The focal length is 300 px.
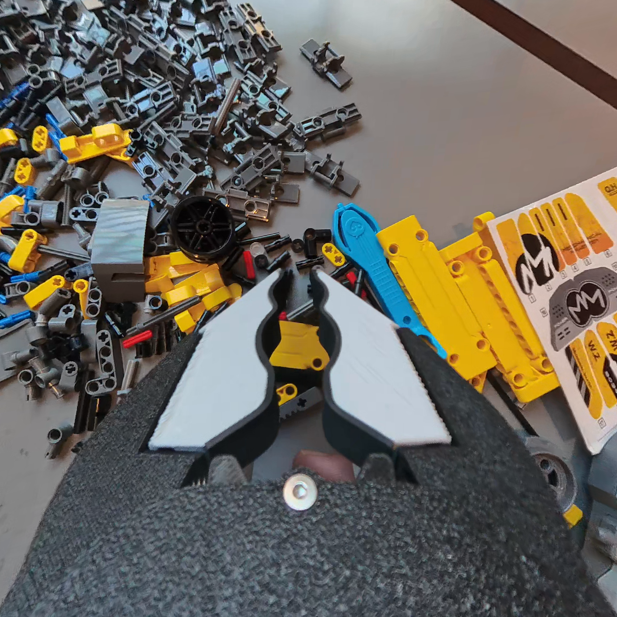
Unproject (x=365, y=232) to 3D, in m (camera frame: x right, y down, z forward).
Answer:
(0.032, -0.043, 0.166)

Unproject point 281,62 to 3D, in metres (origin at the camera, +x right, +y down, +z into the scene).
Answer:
(-0.017, -0.157, 0.186)

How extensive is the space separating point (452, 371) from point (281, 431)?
0.105m

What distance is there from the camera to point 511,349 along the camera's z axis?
15.7 centimetres

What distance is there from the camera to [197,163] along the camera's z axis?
0.545 feet

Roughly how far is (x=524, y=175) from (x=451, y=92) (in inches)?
2.76

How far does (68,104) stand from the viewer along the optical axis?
167 millimetres

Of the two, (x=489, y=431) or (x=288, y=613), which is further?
(x=489, y=431)

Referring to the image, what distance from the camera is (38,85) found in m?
0.166

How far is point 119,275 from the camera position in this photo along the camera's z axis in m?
0.151

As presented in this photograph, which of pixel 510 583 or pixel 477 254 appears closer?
pixel 510 583

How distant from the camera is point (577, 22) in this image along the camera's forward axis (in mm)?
201

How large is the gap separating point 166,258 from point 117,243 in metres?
0.024

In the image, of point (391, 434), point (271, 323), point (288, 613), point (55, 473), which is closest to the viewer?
point (288, 613)

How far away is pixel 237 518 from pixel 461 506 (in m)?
0.038

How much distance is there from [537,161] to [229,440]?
0.236 m

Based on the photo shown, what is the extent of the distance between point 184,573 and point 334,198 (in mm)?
173

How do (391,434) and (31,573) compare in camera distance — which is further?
(391,434)

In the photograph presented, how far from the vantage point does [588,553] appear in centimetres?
14.8

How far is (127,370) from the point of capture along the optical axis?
15.4cm

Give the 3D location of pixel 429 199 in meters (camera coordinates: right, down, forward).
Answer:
(0.074, -0.066, 0.180)

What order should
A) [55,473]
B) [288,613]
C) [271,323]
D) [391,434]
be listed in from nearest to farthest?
[288,613], [391,434], [271,323], [55,473]

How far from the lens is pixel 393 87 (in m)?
0.188
